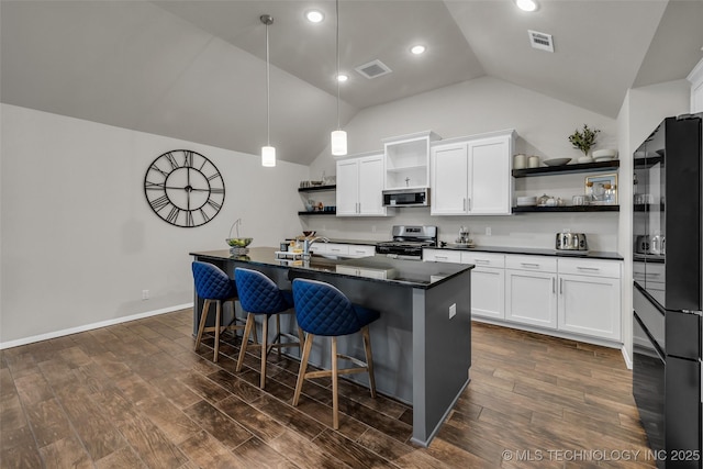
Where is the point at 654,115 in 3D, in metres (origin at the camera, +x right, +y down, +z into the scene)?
(2.60, -1.02, 2.74)

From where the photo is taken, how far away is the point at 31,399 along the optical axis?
2322 millimetres

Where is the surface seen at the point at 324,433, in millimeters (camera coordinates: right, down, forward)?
(-164, 1215, 1944)

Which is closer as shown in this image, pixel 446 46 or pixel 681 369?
pixel 681 369

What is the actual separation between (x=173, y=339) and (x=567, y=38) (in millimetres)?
4662

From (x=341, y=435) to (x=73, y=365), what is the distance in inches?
104

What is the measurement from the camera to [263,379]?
247 cm

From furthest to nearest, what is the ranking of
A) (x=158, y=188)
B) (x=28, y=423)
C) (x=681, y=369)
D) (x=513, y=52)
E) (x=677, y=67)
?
(x=158, y=188), (x=513, y=52), (x=677, y=67), (x=28, y=423), (x=681, y=369)

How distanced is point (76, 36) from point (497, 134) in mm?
4573

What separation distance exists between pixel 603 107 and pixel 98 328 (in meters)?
6.38

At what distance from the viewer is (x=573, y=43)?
257 cm

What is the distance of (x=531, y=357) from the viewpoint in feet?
9.91

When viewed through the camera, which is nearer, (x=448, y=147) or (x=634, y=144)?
(x=634, y=144)

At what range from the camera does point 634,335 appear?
2195 mm

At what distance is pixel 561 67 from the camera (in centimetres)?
310

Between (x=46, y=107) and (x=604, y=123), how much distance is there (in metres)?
6.26

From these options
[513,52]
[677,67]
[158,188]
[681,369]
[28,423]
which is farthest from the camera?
[158,188]

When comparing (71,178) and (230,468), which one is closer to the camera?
(230,468)

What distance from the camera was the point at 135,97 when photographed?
3.77 metres

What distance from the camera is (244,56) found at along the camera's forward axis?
12.7ft

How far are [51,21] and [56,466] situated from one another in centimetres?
343

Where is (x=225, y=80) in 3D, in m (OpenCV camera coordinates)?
(-1.63, -1.99, 4.11)

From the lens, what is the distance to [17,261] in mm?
3346
